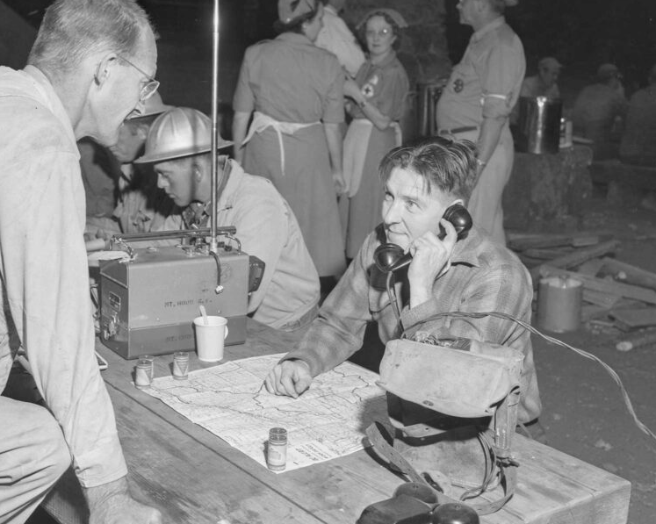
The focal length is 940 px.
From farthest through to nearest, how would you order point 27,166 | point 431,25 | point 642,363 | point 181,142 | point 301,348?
point 431,25 → point 642,363 → point 181,142 → point 301,348 → point 27,166

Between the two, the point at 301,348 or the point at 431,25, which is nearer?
the point at 301,348

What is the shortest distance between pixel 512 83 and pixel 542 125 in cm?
365

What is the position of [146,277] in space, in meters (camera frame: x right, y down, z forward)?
(-0.62, 0.05, 3.21)

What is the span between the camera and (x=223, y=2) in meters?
9.60

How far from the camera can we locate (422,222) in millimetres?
3027

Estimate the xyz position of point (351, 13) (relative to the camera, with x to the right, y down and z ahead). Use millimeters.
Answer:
(254, -2694, 10336)

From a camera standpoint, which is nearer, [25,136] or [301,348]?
[25,136]

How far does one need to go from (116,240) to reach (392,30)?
406 centimetres

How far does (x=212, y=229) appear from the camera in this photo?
3483 millimetres

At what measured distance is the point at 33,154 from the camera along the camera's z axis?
2014 mm

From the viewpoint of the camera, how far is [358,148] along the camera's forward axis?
7033 millimetres

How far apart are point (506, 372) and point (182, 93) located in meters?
6.70

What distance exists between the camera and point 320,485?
2.23 meters

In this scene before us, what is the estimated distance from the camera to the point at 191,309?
10.8 ft

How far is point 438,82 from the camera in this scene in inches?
352

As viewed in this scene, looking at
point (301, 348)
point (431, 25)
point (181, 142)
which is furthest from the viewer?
point (431, 25)

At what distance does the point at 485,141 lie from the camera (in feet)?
20.0

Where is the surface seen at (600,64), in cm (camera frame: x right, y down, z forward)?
(458, -332, 1619)

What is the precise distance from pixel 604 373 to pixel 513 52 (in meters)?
2.11

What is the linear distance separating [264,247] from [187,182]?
1.74 ft

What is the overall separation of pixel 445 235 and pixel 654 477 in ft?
7.64

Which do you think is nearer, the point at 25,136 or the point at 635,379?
the point at 25,136
